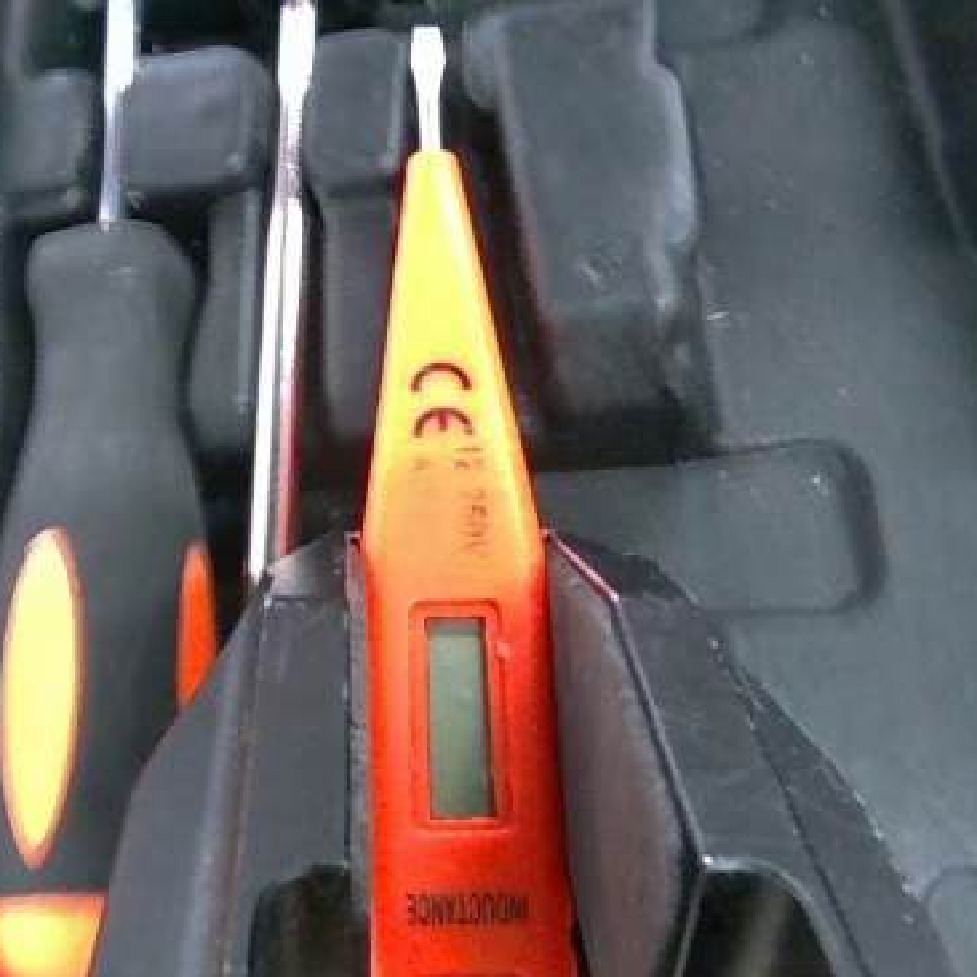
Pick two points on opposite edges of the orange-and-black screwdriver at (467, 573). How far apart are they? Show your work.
True span ≈ 1.5 cm
Endpoints: (364, 576), (543, 572)
Span in pixels = √((543 − 364)² + (576 − 572)²) = 179 px
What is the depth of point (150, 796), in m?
0.065
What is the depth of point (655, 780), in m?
0.063
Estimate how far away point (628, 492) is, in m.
0.114
